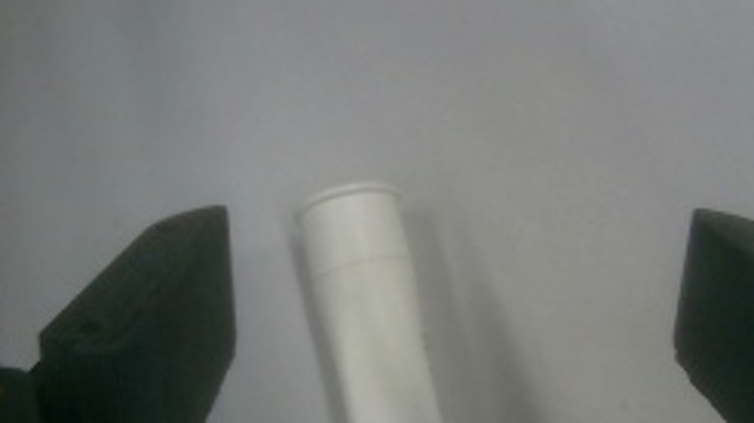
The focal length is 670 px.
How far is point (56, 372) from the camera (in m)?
0.065
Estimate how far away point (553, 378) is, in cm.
16.1
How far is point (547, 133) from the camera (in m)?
0.184
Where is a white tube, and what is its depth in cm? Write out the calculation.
Location: (357, 249)
Edges: (340, 392), (427, 373)
Size in pixels = √((427 − 340)² + (392 − 373)²) = 89 px
True size ≈ 1.9 cm
Distance from the camera = focal length × true size / size in pixels = 670 × 1.9 / 89 = 14.3 cm
